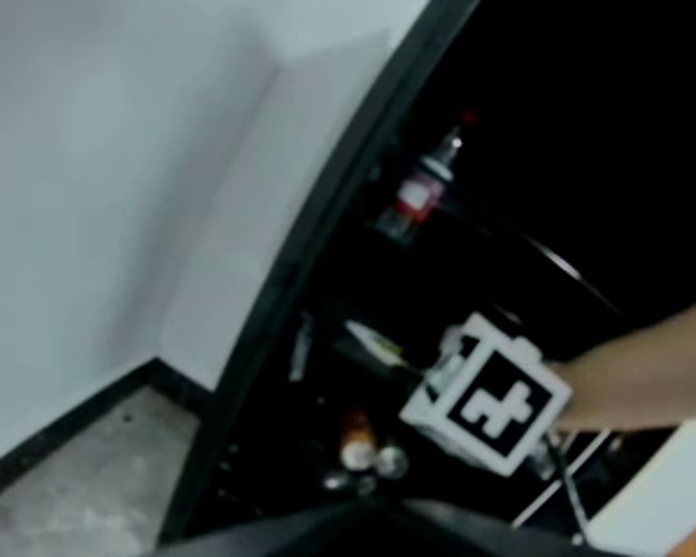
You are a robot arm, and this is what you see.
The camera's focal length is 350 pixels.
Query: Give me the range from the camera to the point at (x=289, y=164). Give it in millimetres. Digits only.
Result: 661
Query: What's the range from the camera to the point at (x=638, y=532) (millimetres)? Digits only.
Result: 716
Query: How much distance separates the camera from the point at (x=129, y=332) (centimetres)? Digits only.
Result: 62.4
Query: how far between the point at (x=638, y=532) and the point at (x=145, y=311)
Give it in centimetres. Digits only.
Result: 150.5
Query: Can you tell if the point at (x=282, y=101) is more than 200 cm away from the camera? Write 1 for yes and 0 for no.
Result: 0
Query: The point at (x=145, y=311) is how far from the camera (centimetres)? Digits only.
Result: 64.9
